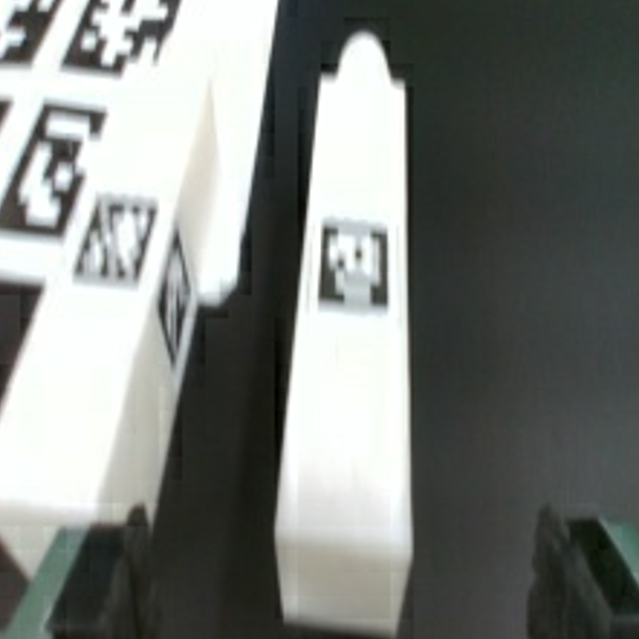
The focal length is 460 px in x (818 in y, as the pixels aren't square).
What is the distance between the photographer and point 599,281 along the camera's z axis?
0.554 feet

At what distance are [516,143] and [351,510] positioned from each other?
14.2 centimetres

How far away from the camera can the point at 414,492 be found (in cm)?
13.9

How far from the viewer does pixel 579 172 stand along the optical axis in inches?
7.51

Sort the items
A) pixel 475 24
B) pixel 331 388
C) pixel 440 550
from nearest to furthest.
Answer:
pixel 331 388 < pixel 440 550 < pixel 475 24

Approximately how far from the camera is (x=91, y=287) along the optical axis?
130 mm

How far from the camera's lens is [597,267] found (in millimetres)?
172

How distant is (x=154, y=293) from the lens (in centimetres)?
13.0

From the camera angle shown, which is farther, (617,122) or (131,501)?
(617,122)

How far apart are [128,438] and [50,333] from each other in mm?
28

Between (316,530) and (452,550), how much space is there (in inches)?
2.09

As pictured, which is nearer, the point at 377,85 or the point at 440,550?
the point at 440,550

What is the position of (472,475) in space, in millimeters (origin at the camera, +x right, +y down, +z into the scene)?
(47, 27, 141)

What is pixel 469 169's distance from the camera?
0.192m

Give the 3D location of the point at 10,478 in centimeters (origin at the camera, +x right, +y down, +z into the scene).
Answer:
(-7.2, 2.1, 10.8)

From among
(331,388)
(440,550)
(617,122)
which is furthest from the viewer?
(617,122)

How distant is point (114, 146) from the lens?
15.1 cm

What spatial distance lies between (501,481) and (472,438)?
0.036 ft

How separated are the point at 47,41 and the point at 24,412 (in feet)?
0.499

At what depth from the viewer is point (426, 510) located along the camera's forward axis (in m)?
0.137

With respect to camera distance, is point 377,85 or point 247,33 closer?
point 377,85

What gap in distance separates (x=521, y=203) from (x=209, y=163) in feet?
0.406

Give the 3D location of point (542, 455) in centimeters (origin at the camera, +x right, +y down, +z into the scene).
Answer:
(7.0, 2.4, 14.4)
